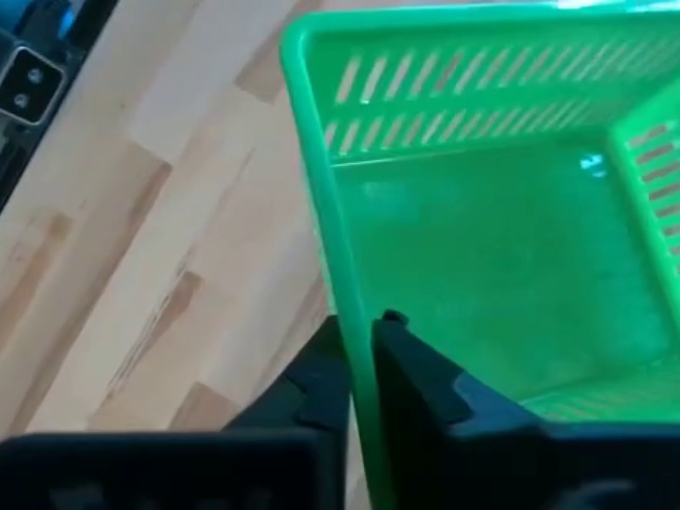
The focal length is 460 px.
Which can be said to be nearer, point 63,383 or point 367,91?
point 367,91

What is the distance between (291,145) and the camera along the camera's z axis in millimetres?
311

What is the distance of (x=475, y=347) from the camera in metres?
0.191

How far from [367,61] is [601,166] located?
148 millimetres

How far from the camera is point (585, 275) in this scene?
21.0 cm

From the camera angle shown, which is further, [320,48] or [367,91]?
[367,91]

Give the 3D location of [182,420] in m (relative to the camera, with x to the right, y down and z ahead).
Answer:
(-0.110, 0.115, 0.313)

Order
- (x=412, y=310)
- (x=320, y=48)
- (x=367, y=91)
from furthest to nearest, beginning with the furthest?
(x=412, y=310)
(x=367, y=91)
(x=320, y=48)

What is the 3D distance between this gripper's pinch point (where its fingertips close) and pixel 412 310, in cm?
8.0

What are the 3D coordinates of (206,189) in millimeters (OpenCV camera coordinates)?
(-92, -45, 312)

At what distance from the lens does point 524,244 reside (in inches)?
8.02

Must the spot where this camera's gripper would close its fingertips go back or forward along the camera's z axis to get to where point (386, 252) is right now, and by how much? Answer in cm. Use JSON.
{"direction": "forward", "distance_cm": 7.7}

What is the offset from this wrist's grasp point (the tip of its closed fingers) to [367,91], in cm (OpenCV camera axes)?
(0.3, -6.9, 3.0)

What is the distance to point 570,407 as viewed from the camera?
0.611ft

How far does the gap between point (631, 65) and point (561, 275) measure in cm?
8.6

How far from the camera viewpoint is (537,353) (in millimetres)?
199

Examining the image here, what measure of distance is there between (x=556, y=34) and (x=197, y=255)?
0.810 feet

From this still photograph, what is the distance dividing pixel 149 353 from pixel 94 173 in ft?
0.432

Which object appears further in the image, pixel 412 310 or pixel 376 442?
pixel 412 310

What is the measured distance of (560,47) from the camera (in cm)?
14.3

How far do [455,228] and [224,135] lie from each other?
0.186 m

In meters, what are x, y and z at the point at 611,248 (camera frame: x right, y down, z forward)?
(0.124, -0.003, 0.215)

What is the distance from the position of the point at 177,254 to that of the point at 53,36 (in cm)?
16.1

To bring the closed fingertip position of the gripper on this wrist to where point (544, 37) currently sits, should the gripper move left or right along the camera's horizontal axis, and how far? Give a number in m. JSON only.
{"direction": "right", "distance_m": 0.055}

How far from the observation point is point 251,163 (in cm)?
31.2

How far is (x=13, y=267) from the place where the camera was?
0.313 meters

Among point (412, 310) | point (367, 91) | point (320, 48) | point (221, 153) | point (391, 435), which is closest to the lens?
point (391, 435)
